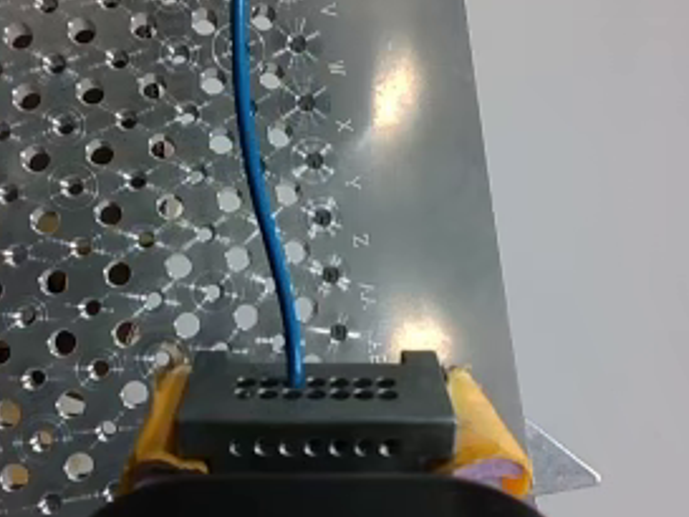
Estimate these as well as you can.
Operator: Work out how far point (402, 145) is from the camera's viewpoint. No need to be exact.
Robot: 27 centimeters.
Operator: What depth does the camera see point (432, 273) at? No need to be exact.
Robot: 27 centimeters.
Operator: Checking: how far is point (367, 324) from point (402, 145)? No need to be exact.
Robot: 6 centimeters.
Operator: Estimate how far point (104, 44) lies from point (432, 273) in the physical scene. No need to be exact.
Robot: 13 centimeters.
Operator: From the viewpoint of this shot, is point (579, 208) under 20 centimeters away? (yes/no)
Robot: No.
Operator: is the camera less than 50 centimeters away from point (8, 268)
(yes/no)
Robot: Yes.
Operator: Quick one: depth of point (367, 324)? No need to be exact.
Robot: 26 centimeters.
